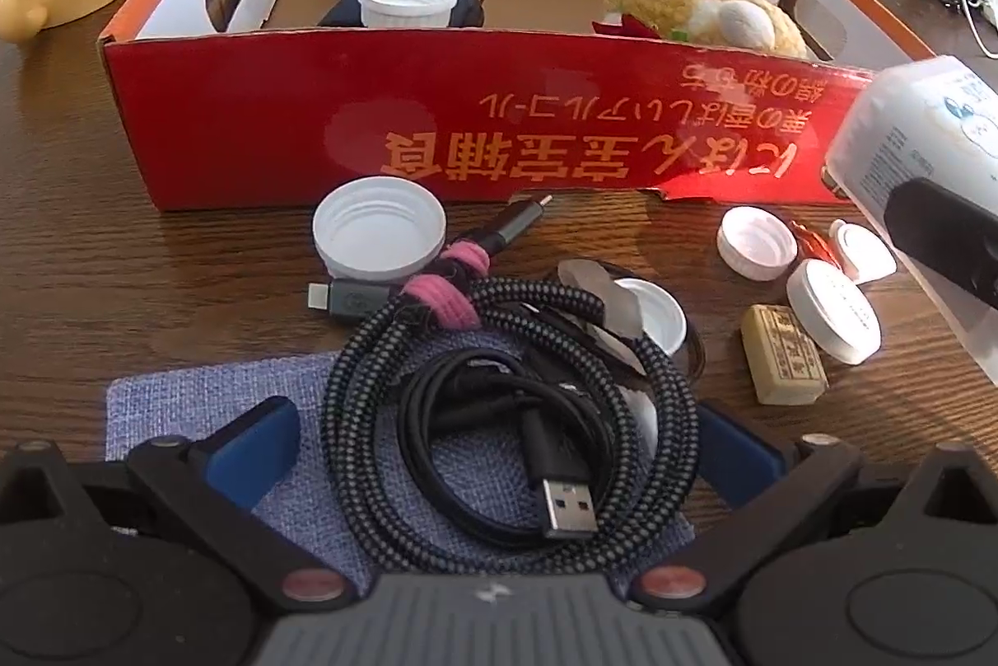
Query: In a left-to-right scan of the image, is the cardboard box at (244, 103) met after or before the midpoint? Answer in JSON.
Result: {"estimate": "before"}
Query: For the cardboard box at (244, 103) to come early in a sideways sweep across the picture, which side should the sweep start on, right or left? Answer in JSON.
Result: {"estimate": "left"}
